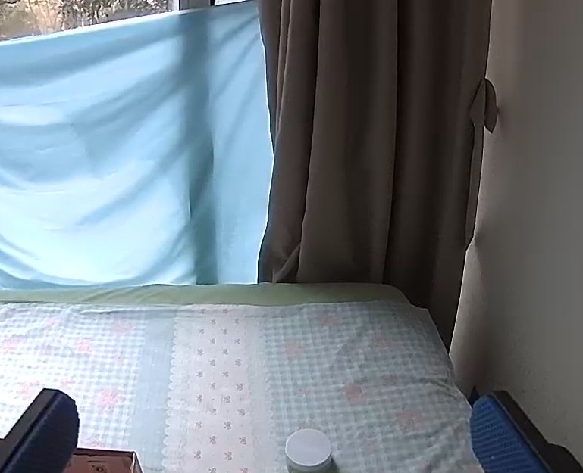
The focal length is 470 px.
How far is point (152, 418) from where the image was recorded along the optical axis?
711mm

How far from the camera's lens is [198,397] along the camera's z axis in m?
0.76

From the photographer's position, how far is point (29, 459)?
0.257ft

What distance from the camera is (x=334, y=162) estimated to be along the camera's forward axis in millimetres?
954

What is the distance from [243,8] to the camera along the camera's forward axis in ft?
3.33

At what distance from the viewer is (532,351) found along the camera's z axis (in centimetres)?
79.1

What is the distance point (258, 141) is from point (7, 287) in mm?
917

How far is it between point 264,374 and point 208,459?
0.681ft

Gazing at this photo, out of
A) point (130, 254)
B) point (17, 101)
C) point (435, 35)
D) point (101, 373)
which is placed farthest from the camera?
point (130, 254)

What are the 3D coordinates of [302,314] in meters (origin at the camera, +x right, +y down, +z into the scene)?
(0.024, 0.164, 0.969)

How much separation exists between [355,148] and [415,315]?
1.265 ft

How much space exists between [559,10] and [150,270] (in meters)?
1.20

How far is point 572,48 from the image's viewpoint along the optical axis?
0.63m

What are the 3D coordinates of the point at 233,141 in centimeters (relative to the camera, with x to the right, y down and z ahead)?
(-14.4, -24.0, 115.8)

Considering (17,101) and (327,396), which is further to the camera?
(17,101)

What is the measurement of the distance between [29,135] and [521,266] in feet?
3.99

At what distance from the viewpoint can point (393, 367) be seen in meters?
0.83

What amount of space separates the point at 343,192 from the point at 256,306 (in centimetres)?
31.0

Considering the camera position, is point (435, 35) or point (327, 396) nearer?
point (327, 396)

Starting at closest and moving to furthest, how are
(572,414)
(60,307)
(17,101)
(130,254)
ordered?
(572,414)
(60,307)
(17,101)
(130,254)

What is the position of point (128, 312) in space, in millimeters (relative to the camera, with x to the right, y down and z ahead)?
(-356, 165, 964)

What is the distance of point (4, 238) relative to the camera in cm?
119.7

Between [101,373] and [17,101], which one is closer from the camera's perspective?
[101,373]
